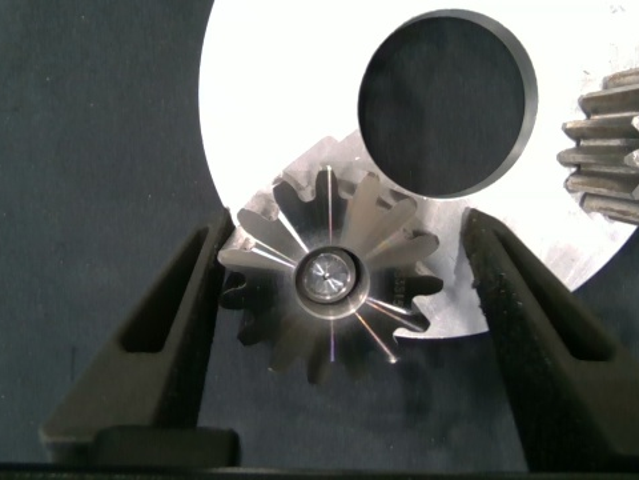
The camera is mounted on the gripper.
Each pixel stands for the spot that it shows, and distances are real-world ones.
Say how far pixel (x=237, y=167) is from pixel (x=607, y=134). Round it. Roughly 4 inches.
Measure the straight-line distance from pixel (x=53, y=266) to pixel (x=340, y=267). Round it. Roughly 4 inches.
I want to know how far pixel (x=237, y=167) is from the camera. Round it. Roughly 5 inches.
